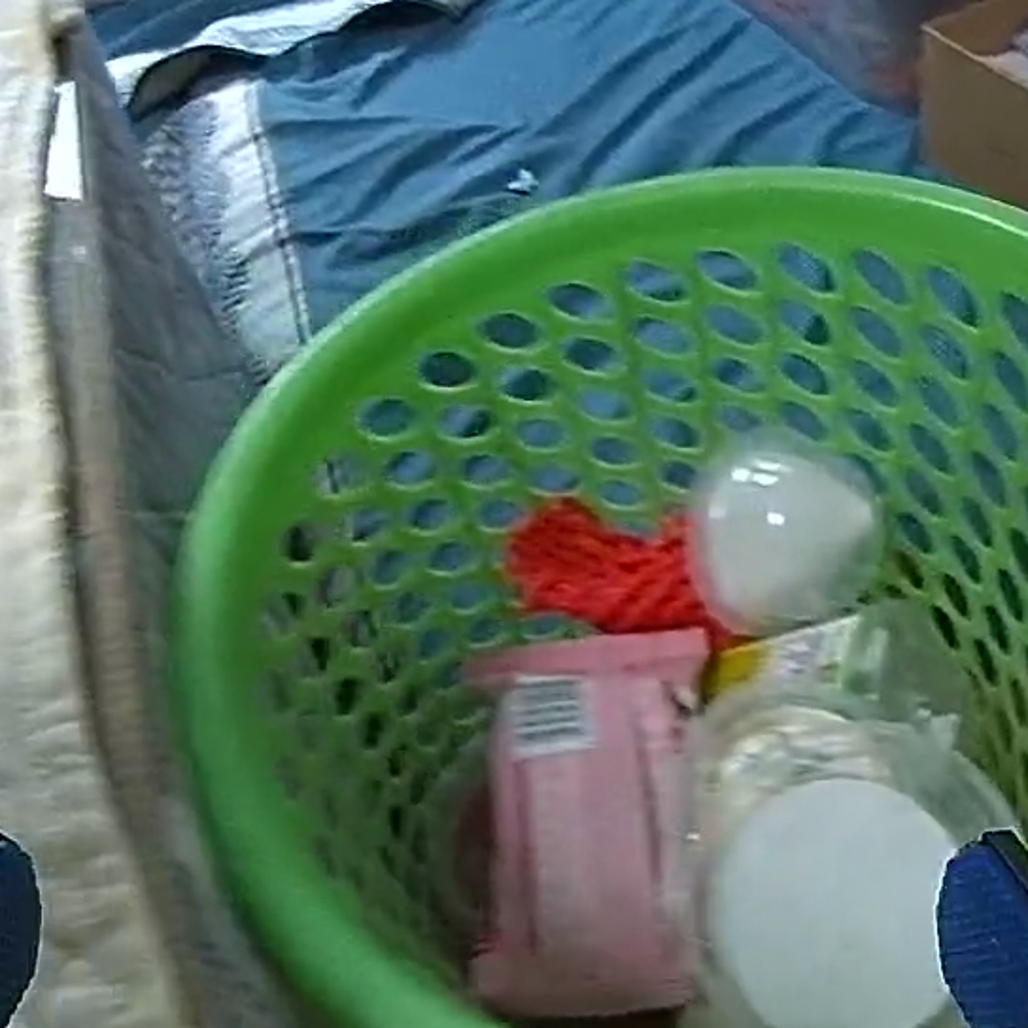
For grasp planning: is the width of the trash less than 10 cm? (yes/no)
yes
left or right: which way should the trash move to be centred horizontally in the shot?
left
